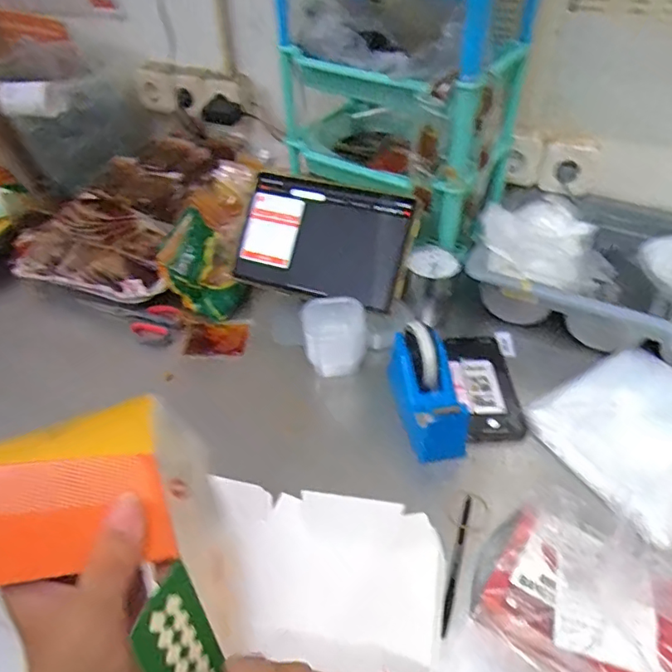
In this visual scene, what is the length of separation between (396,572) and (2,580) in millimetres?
398

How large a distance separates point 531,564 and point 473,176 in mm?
498

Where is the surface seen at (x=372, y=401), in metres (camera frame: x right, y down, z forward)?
(0.053, 0.095, 0.785)

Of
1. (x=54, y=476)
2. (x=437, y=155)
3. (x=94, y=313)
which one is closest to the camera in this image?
(x=54, y=476)

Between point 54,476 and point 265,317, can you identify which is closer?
point 54,476

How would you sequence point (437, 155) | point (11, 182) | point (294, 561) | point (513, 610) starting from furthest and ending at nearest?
point (11, 182) → point (437, 155) → point (294, 561) → point (513, 610)

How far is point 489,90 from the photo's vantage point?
0.666 m

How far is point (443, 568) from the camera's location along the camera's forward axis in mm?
537

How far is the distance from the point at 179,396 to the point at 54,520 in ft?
1.854

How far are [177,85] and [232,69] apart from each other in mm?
146

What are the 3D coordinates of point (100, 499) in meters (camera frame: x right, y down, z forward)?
(-0.099, 0.068, 0.228)

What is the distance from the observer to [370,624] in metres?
0.521

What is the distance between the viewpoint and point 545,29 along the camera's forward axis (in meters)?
0.811

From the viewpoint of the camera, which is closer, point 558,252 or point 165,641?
point 165,641

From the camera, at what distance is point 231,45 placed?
103.8 cm

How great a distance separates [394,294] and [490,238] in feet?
0.649

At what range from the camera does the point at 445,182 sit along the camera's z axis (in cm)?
74.0

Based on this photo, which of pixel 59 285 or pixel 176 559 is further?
pixel 59 285

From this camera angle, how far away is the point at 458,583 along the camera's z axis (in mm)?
541

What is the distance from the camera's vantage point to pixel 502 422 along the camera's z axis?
67.8cm

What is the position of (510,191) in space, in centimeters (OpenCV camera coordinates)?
(30.1, -25.0, 94.0)

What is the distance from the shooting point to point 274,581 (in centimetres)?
55.0

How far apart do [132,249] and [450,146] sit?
1.776 ft
